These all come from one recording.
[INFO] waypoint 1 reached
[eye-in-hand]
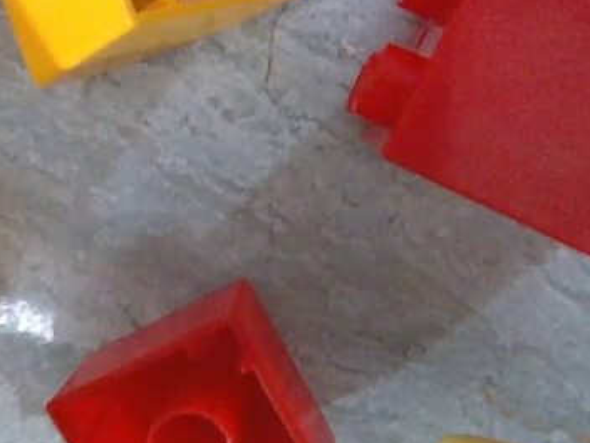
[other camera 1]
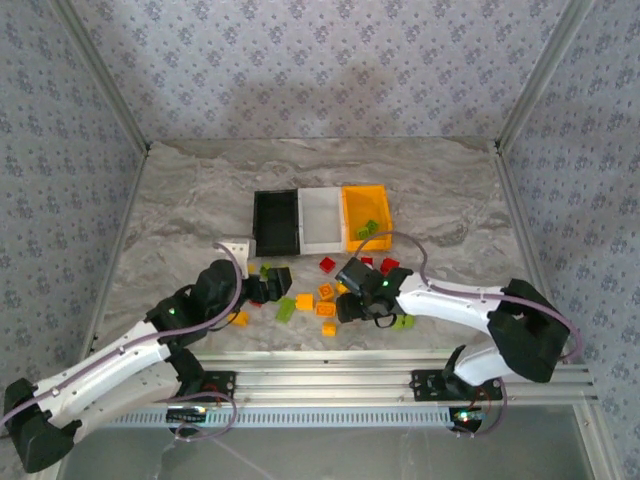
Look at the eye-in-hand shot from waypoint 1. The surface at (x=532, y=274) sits 11.0cm from the camera.
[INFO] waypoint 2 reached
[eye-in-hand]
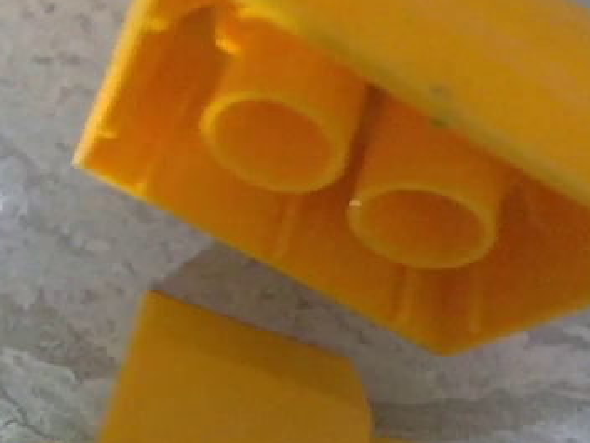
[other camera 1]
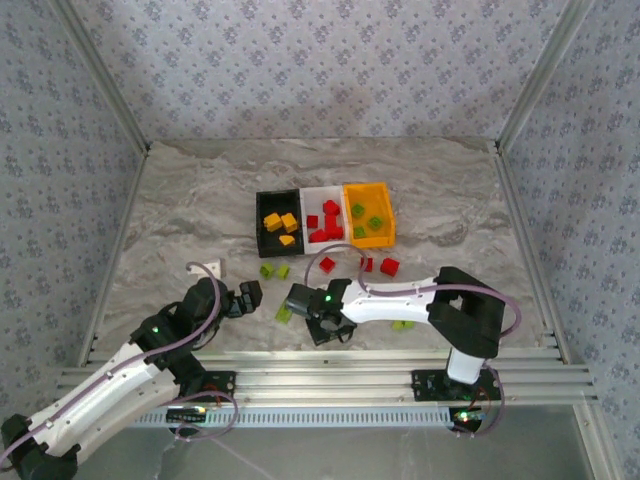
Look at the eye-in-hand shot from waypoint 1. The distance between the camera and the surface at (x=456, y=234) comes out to 10.9cm.
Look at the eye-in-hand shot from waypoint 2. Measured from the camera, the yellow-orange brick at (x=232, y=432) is 7.6cm away.
